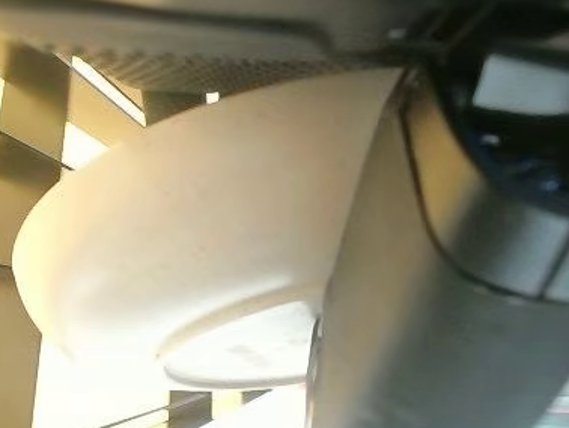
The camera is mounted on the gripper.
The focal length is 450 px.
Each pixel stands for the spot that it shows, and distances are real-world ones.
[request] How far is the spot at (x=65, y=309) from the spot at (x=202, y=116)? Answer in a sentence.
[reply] The spot at (x=65, y=309) and the spot at (x=202, y=116) are 58 mm apart.
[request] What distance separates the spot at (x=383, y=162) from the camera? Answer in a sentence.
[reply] The photo places the spot at (x=383, y=162) at a depth of 63 mm.
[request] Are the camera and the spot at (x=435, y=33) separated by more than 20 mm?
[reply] yes
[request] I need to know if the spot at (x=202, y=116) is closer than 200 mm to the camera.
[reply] yes
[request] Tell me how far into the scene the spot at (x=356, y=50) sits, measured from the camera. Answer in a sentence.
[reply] The spot at (x=356, y=50) appears at a camera distance of 64 mm.
